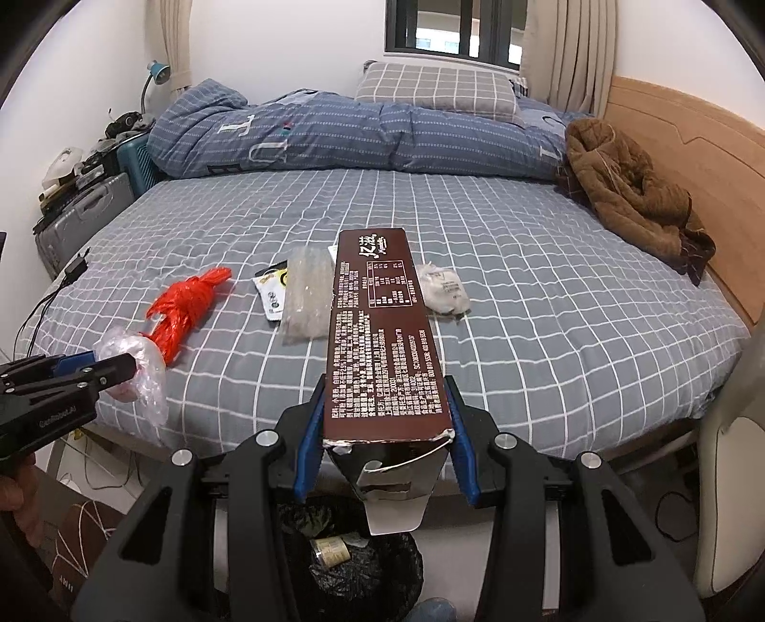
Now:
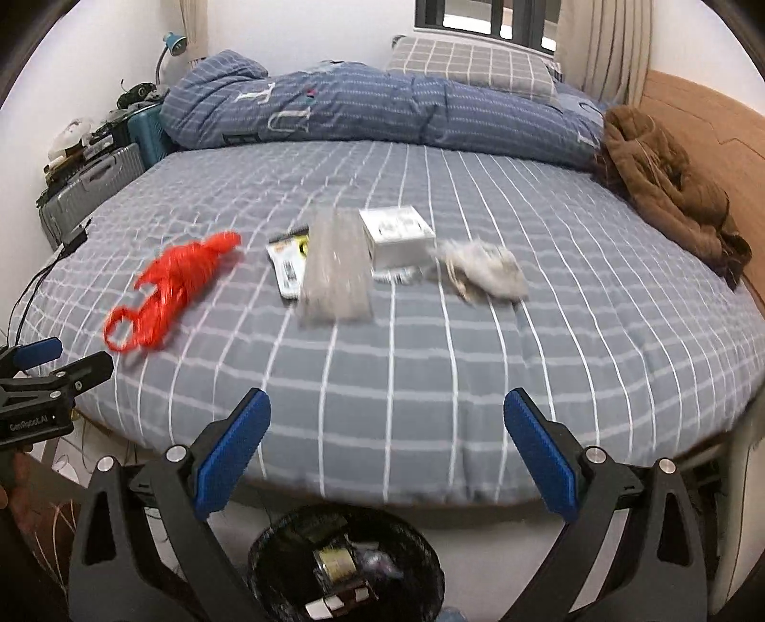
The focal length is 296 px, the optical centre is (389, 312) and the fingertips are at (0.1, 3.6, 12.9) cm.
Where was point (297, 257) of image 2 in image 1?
[279, 287]
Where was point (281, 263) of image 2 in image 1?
[265, 292]
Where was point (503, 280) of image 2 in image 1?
[444, 299]
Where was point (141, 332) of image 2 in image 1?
[155, 351]
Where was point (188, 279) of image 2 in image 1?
[191, 309]
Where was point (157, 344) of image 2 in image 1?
[169, 362]
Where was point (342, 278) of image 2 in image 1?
[313, 306]
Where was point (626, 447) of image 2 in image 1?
[562, 435]
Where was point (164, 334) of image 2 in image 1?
[175, 353]
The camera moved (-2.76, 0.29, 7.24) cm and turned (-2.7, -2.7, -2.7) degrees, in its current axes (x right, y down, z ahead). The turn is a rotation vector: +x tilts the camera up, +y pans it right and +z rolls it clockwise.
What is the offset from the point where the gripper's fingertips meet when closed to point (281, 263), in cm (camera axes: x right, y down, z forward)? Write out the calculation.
In image 1: (265, 292)
Lens distortion: too large to triangulate
Depth by eye ≈ 30.1 cm
Right of the camera ≈ -11.7 cm
Down from the camera ≈ -5.3 cm
Offset = (right, down, depth) − fingertips = (-11.7, -5.3, 30.1) − (0.1, 3.6, 12.9) = (-11.8, -8.9, 17.2) cm
If I closed now, would that point be between the fingertips? no
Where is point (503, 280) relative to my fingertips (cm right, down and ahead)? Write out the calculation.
In image 1: (444, 299)
Lens distortion: too large to triangulate
Depth by eye ≈ 27.1 cm
Right of the camera ≈ 11.0 cm
Down from the camera ≈ -3.1 cm
Offset = (right, down, depth) − fingertips = (11.0, -3.1, 27.1) − (0.1, 3.6, 12.9) = (10.9, -6.7, 14.2) cm
If I closed now, would that point be between the fingertips? no
